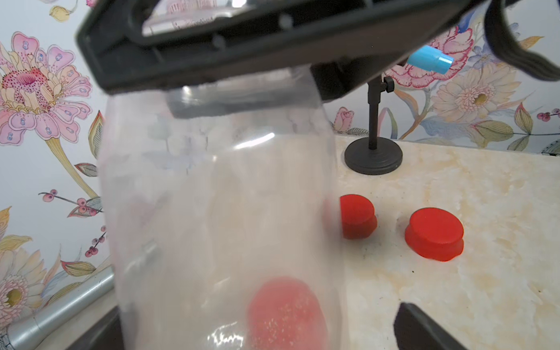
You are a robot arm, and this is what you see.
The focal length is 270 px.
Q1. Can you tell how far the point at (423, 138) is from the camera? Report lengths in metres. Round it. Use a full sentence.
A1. The point at (423, 138) has a depth from the camera of 0.66 metres.

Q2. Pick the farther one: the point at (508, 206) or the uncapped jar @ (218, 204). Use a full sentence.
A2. Looking at the point at (508, 206) and the uncapped jar @ (218, 204), the one further back is the point at (508, 206).

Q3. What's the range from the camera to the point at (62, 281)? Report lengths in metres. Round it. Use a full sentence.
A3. The distance from the camera to the point at (62, 281) is 0.42 metres.

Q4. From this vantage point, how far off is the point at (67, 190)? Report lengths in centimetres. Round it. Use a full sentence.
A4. The depth of the point at (67, 190) is 41 centimetres.

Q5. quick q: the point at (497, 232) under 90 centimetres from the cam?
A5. yes

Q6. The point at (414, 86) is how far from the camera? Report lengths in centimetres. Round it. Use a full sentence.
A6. In this image, the depth of the point at (414, 86) is roughly 61 centimetres.

